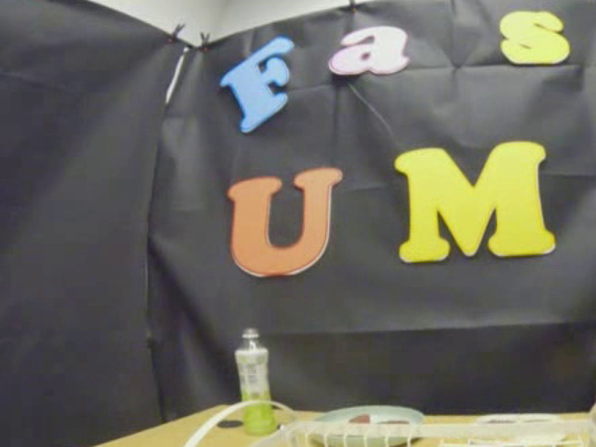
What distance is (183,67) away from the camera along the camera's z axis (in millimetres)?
1424

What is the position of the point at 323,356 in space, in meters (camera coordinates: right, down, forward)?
(0.051, 0.346, 0.959)

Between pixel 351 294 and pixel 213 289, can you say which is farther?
pixel 213 289

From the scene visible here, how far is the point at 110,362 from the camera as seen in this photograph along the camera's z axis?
104.9 cm

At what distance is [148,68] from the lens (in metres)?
1.325

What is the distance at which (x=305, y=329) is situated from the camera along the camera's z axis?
0.996 m

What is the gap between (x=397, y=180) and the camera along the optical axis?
1.005 m

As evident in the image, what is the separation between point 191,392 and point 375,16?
1.328 metres

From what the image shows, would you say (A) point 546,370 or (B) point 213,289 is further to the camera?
(B) point 213,289

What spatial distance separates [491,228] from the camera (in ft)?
2.900

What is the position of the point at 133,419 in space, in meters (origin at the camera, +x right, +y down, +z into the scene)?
(-0.498, 0.551, 1.035)

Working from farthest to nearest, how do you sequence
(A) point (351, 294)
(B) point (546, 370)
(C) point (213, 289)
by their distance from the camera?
(C) point (213, 289)
(A) point (351, 294)
(B) point (546, 370)

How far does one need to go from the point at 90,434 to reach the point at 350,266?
837mm

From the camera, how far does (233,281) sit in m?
1.115

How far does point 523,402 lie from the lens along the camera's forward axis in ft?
2.416

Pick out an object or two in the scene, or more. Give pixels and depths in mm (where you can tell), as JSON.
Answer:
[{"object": "green plate", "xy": [369, 419]}, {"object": "green bottle", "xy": [256, 377], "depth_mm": 740}, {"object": "pale dish", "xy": [508, 420]}]

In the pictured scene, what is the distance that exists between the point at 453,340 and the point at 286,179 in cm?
61.9

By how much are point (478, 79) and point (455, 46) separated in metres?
0.151
